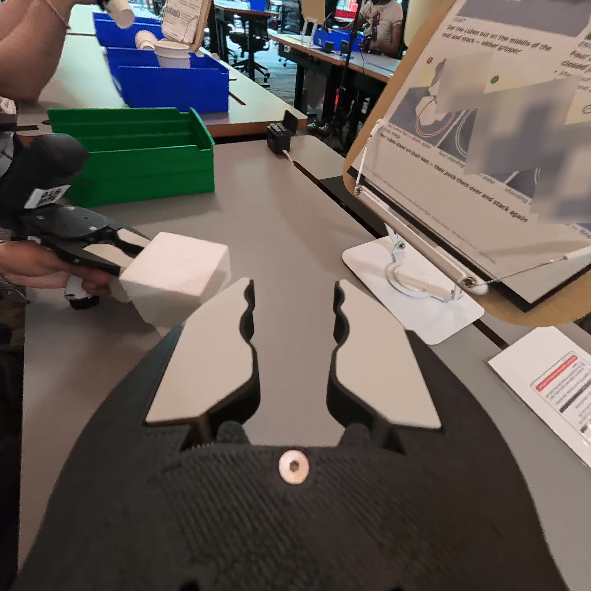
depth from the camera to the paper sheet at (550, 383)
Its depth is about 35.3 centimeters.
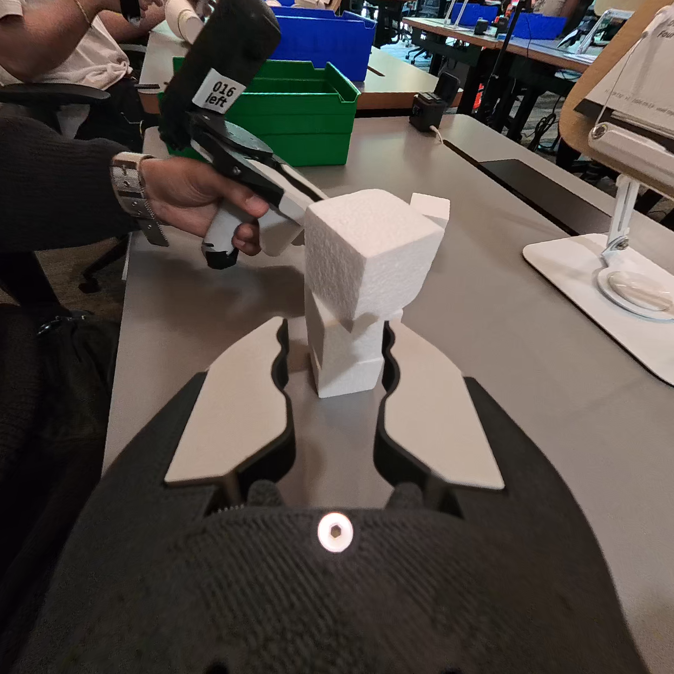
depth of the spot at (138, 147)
Its depth is about 84.5 centimeters.
